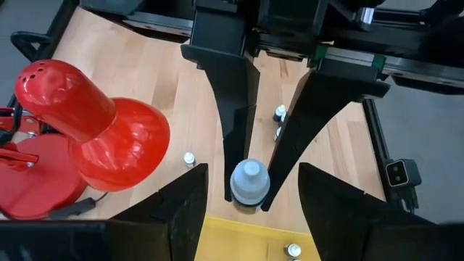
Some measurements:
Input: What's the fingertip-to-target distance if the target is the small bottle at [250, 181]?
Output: 1.0 centimetres
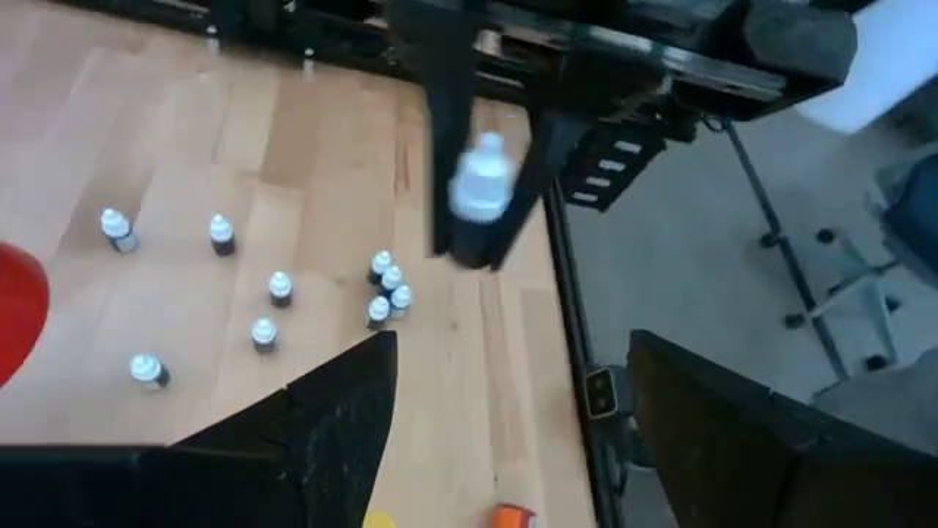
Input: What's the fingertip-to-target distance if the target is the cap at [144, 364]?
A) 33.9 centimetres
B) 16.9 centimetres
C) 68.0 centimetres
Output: A)
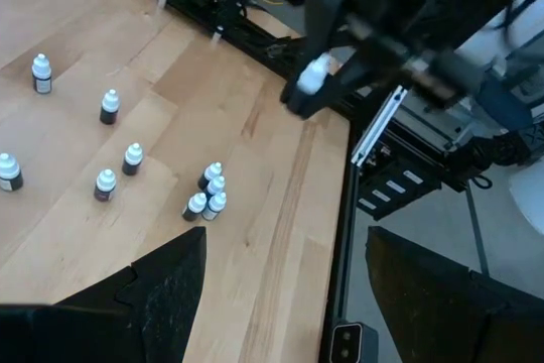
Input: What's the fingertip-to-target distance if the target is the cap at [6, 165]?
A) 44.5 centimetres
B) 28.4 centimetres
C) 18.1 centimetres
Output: B)
